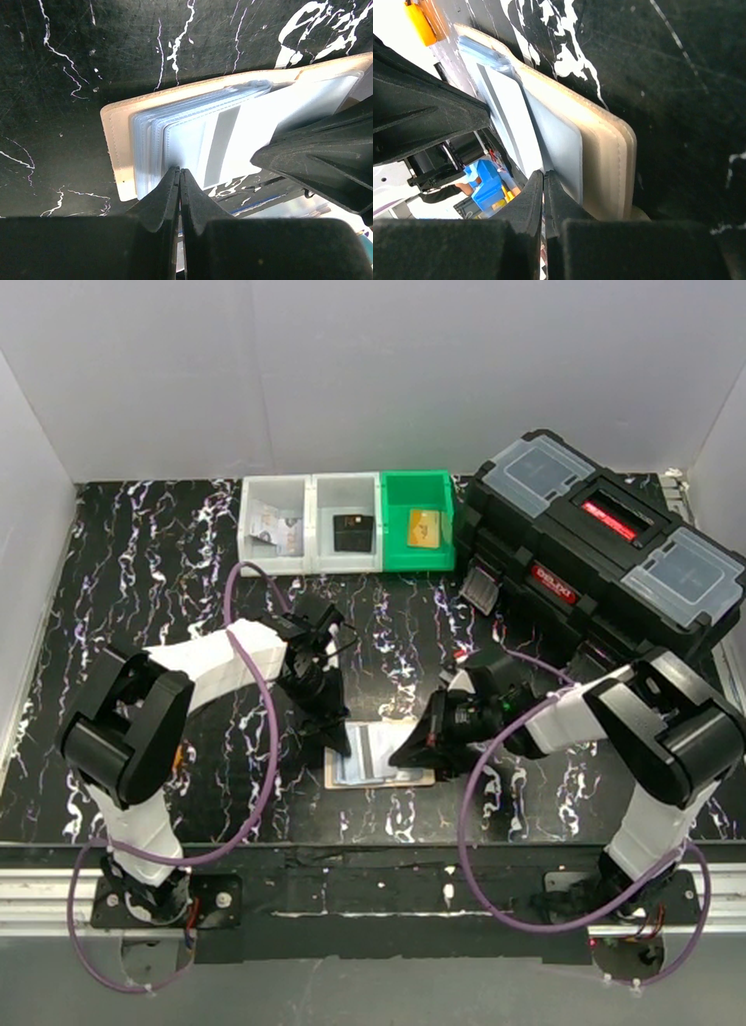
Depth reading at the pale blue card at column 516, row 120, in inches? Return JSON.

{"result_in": 5.5}

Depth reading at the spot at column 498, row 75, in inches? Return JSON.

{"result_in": 4.9}

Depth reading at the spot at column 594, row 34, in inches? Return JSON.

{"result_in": 2.5}

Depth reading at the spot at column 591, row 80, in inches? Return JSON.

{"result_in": 3.0}

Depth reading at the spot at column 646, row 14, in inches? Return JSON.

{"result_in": 1.9}

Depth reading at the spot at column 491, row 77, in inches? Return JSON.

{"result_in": 5.4}

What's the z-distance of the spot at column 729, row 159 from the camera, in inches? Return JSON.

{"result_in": 2.0}

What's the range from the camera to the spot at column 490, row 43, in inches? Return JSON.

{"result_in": 5.3}

